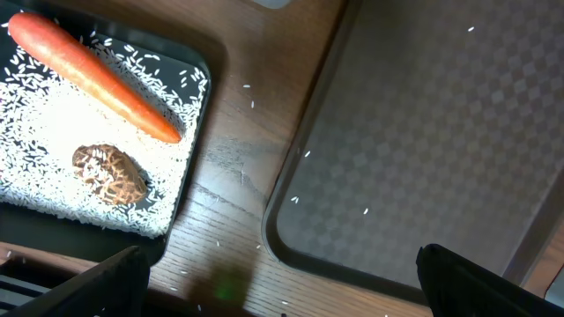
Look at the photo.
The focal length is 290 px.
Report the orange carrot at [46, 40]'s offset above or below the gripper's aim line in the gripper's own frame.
The gripper should go 5.9 centimeters up.

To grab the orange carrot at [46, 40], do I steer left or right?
That's left.

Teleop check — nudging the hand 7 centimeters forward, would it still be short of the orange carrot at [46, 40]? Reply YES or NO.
YES

